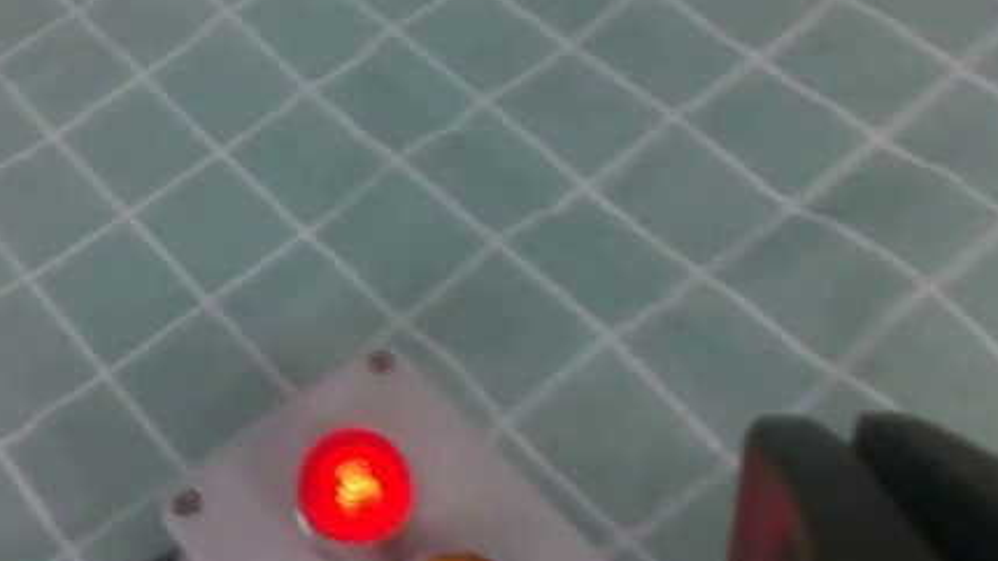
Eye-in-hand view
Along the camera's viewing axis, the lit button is 32 cm out.
